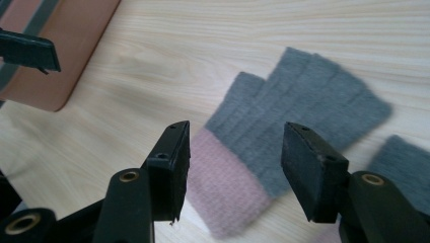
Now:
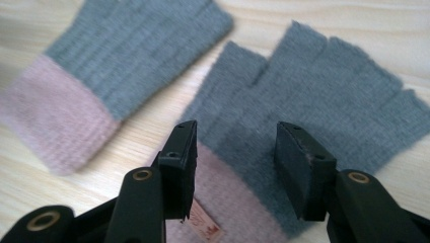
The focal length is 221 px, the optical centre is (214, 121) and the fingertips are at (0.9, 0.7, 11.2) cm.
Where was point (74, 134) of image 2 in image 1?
[234, 206]
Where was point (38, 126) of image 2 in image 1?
[204, 193]
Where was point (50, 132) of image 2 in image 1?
[214, 200]
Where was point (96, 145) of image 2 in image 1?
[251, 218]
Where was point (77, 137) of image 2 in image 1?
[237, 209]
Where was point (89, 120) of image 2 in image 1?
[247, 195]
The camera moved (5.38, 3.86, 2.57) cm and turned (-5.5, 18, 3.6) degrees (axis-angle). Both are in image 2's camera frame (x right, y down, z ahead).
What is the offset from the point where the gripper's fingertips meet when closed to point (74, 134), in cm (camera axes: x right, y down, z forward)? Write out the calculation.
Match in image 1: (234, 206)
Lens distortion: small
With the camera's turn undone = (234, 206) rotated by (5.5, -18, -3.6) degrees = (169, 184)
Parallax in x = 169 - 74 = 95 px
Pixels from centre = 169 - 214 = -45 px
Depth = (focal length * move right - pixels from centre * move ahead) / parallax = (221 * 5.38 - (-45) * 2.57) / 95 = (1188.98 - (-115.65)) / 95 = 1304.63 / 95 = 13.7 cm
Right of the camera = (x - centre x) * depth / focal length = (74 - 214) * 13.7 / 221 = -8.7 cm
Down from the camera = (y - centre y) * depth / focal length = (134 - 121) * 13.7 / 221 = 0.8 cm
From the fingertips = (right, down, depth) - fingertips = (-8.7, 0.8, 13.7) - (0.9, 0.7, 11.2) = (-9.6, 0.1, 2.5) cm
Between the fingers? no
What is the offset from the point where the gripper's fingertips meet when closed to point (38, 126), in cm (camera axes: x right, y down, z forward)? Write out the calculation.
Match in image 1: (204, 193)
Lens distortion: small
With the camera's turn undone = (204, 193) rotated by (5.5, -18, -3.6) degrees = (136, 176)
Parallax in x = 136 - 38 = 98 px
Pixels from centre = 136 - 214 = -78 px
Depth = (focal length * move right - pixels from centre * move ahead) / parallax = (221 * 5.38 - (-78) * 2.57) / 98 = (1188.98 - (-200.46)) / 98 = 1389.44 / 98 = 14.2 cm
Right of the camera ~ -11.5 cm
Down from the camera ~ 0.3 cm
From the fingertips = (right, down, depth) - fingertips = (-11.5, 0.3, 14.2) - (0.9, 0.7, 11.2) = (-12.4, -0.4, 3.0) cm
Between the fingers? no
